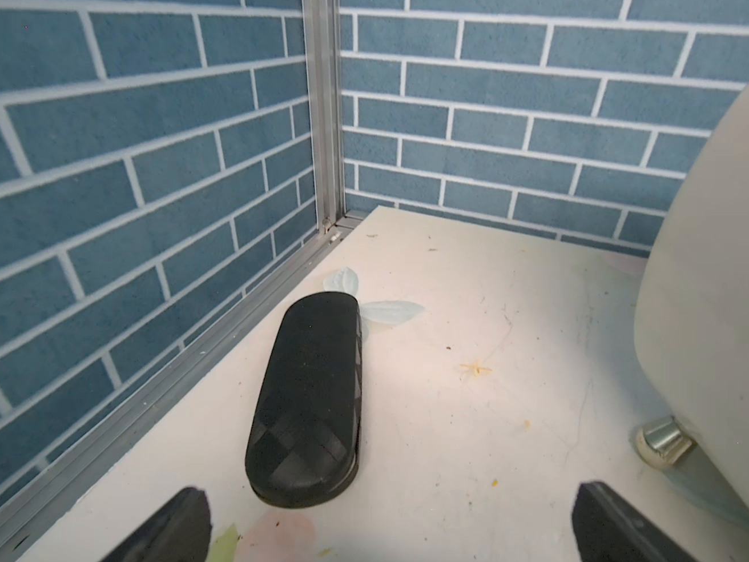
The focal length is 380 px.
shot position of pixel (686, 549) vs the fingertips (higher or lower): lower
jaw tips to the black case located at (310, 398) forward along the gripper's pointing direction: 11 cm
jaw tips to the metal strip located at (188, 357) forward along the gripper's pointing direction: 22 cm
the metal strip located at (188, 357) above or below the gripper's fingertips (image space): above
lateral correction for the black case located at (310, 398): left
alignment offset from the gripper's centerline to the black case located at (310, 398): left 5 cm, down 8 cm
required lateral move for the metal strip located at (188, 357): left
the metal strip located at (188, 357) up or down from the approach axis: down
